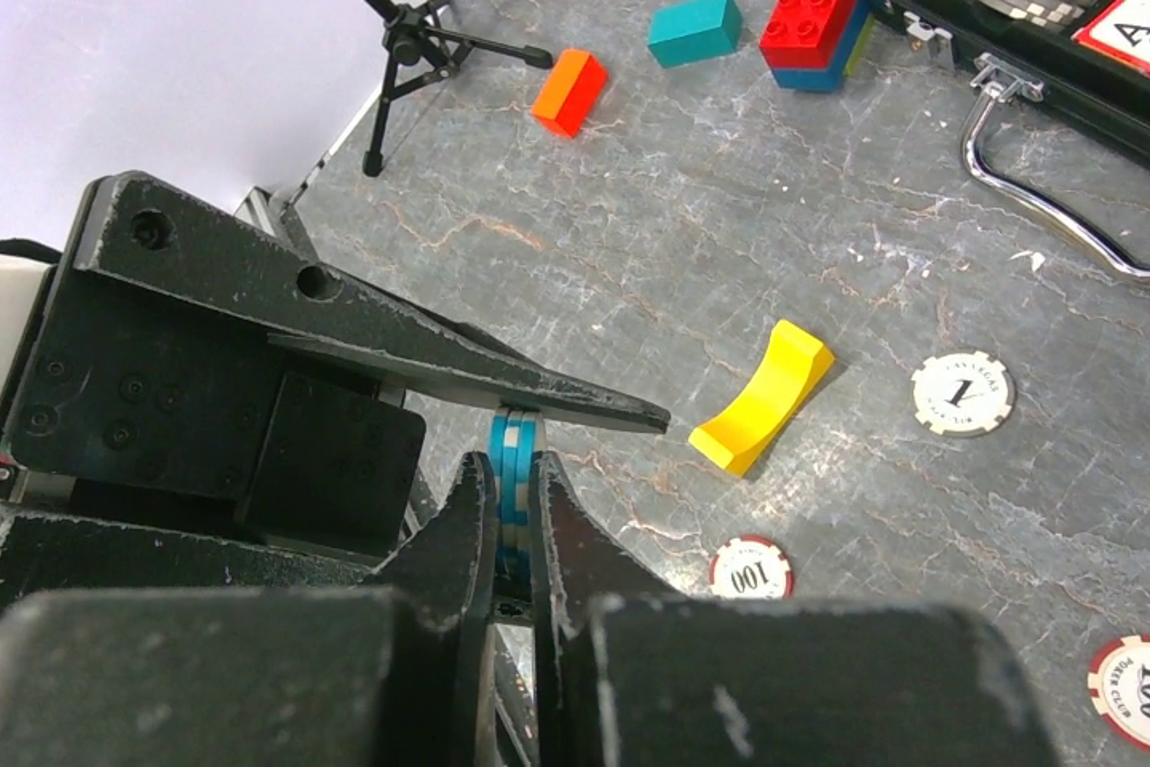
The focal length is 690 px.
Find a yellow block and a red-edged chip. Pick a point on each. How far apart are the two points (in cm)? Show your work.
Yellow block: at (732, 438), depth: about 33.9 cm
Red-edged chip: at (749, 566), depth: about 33.4 cm
Difference across the image: about 6.2 cm
Depth difference = 33.9 - 33.4 = 0.5 cm
Total distance = sqrt(difference across the image^2 + depth difference^2) = sqrt(6.2^2 + 0.5^2) = 6.2 cm
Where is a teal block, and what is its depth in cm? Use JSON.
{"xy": [703, 35], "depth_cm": 41.4}
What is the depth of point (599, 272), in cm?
44.0
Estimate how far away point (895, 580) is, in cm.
29.9
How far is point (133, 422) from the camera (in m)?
0.144
